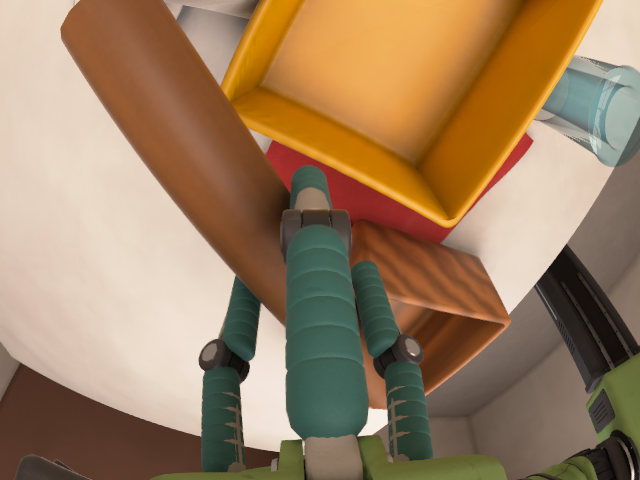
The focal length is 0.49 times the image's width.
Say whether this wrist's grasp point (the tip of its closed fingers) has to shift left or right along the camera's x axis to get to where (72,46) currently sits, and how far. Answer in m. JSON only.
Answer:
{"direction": "left", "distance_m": 0.070}

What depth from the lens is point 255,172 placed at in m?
0.10

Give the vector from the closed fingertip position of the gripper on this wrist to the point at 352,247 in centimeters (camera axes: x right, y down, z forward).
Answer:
(4.1, 0.0, 21.7)

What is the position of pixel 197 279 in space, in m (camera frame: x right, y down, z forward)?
(-0.187, 0.060, 0.448)

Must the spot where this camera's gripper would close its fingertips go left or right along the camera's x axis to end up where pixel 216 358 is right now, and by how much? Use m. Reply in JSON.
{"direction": "left", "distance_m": 0.032}

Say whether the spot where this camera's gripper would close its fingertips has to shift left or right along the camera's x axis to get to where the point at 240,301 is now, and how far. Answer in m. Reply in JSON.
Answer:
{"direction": "left", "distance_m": 0.028}

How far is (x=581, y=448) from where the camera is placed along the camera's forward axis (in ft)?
4.17

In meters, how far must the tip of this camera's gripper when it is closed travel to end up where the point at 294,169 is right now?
0.23

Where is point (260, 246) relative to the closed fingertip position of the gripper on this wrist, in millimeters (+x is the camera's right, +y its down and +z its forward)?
(-15, -7, -30)

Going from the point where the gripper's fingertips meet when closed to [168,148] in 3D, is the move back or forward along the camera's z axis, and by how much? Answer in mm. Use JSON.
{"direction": "back", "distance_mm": 51}

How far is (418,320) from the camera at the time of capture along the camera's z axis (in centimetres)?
47.4

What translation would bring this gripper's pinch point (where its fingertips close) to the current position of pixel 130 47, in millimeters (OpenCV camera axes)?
(-48, -62, -67)

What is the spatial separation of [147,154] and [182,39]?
38 mm

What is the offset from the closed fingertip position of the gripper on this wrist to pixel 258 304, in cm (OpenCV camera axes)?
(-2.1, 1.9, -0.3)

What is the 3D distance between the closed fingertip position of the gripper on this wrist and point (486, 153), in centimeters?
17.3

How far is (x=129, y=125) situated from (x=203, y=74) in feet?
0.09

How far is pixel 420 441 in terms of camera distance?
7.7 cm

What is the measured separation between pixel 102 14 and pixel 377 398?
21.2 centimetres

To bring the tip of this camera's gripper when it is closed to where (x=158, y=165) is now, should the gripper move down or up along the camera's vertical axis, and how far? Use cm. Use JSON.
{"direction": "up", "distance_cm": 3.1}

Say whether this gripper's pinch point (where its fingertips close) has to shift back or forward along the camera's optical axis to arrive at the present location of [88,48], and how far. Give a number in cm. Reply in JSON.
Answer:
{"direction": "back", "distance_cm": 7.1}
